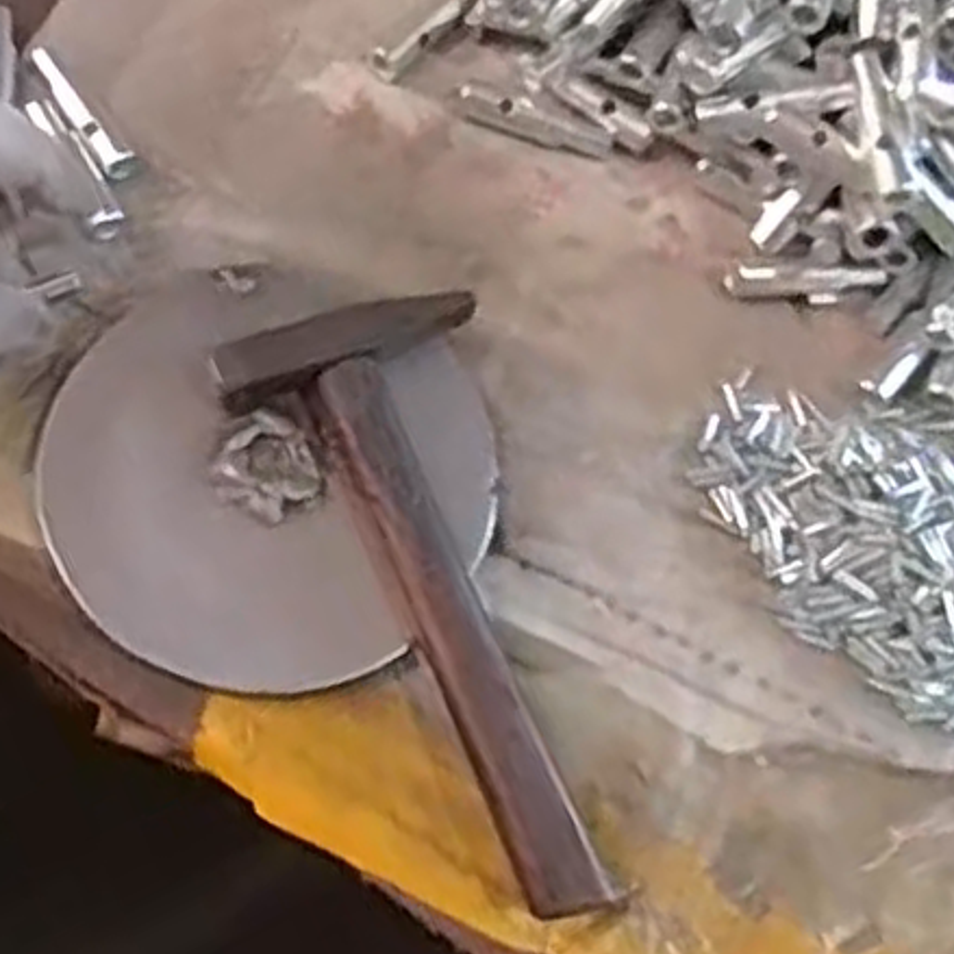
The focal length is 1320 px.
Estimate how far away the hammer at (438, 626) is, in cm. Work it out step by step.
Opposite edges: (384, 297), (533, 913)
Actual size across the line of sight ≈ 17.2 cm
Apparent size = √((533 - 384)² + (913 - 297)²) = 634 px
Distance = focal length × actual size / apparent size = 1320 × 17.2 / 634 = 35.8 cm
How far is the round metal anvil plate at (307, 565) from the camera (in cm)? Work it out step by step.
Opposite edges: (32, 481), (499, 481)
Actual size across the line of sight ≈ 13.3 cm
Apparent size = 499 - 32 = 467 px
Distance = focal length × actual size / apparent size = 1320 × 13.3 / 467 = 37.6 cm
